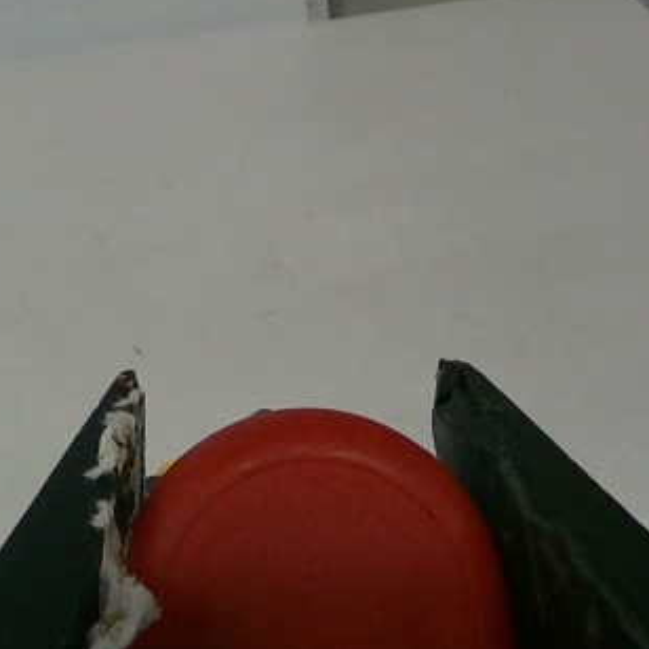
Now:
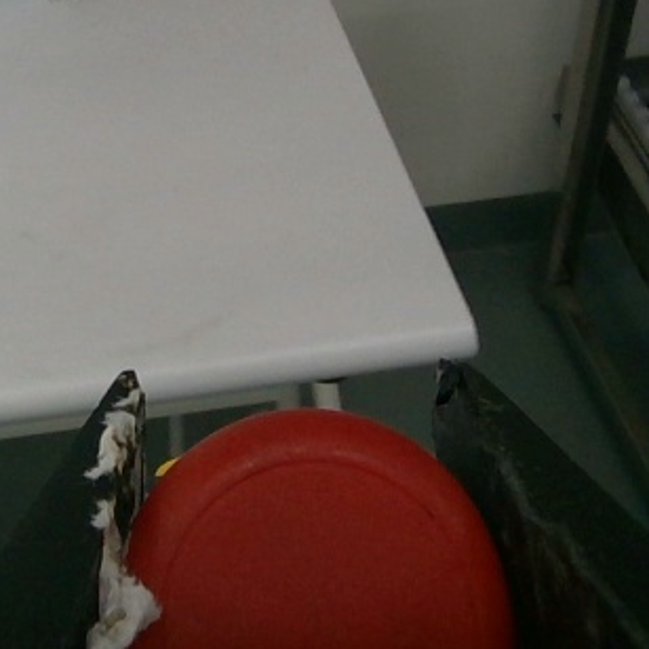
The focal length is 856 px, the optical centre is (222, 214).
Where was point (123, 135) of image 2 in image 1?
[505, 182]
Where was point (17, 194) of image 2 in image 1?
[418, 256]
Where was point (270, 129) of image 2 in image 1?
out of view
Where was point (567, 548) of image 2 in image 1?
on the gripper
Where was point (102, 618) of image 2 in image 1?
on the gripper
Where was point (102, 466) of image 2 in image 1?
on the gripper
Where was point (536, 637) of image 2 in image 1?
on the gripper
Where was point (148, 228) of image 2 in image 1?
[610, 299]
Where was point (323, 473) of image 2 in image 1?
on the gripper
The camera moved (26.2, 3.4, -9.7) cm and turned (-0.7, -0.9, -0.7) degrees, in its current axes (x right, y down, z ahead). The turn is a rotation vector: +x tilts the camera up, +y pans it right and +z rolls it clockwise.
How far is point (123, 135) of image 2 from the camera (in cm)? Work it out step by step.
Match in image 1: (505, 182)
Lens distortion: small
Without the rotation = (505, 182) rotated by (0.7, 0.9, 0.7) degrees = (521, 175)
Parallax in x = 521 − 123 = 398 px
Pixels from centre = 521 − 222 = 299 px
Depth = (focal length × move right − pixels from centre × move ahead) / parallax = (856 × 26.2 − 299 × (-9.7)) / 398 = (22427.2 − (-2900.3)) / 398 = 25327.5 / 398 = 63.6 cm
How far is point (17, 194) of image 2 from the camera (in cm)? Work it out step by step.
Match in image 1: (418, 256)
Lens distortion: small
Without the rotation = (418, 256) rotated by (0.7, 0.9, 0.7) degrees = (432, 248)
Parallax in x = 432 − 17 = 415 px
Pixels from centre = 432 − 222 = 210 px
Depth = (focal length × move right − pixels from centre × move ahead) / parallax = (856 × 26.2 − 210 × (-9.7)) / 415 = (22427.2 − (-2037)) / 415 = 24464.2 / 415 = 58.9 cm
